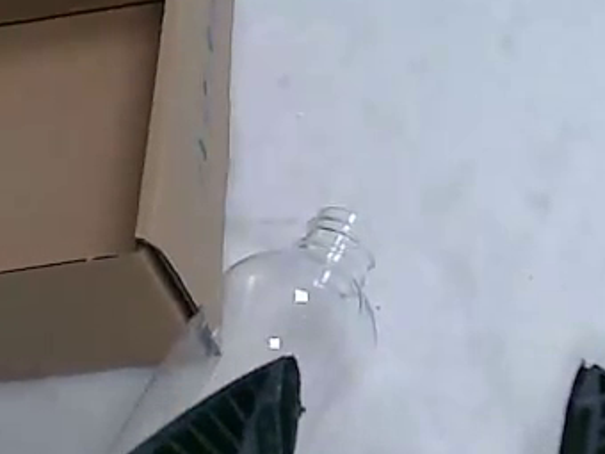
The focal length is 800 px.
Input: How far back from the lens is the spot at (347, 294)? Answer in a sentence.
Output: In this image, the depth of the spot at (347, 294) is roughly 0.220m.
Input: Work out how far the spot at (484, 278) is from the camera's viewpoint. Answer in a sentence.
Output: The camera is separated from the spot at (484, 278) by 0.216m.
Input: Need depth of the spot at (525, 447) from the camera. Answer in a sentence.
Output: The depth of the spot at (525, 447) is 0.187m.
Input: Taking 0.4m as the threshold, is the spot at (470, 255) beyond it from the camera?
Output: No.
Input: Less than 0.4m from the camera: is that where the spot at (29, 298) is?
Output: Yes.
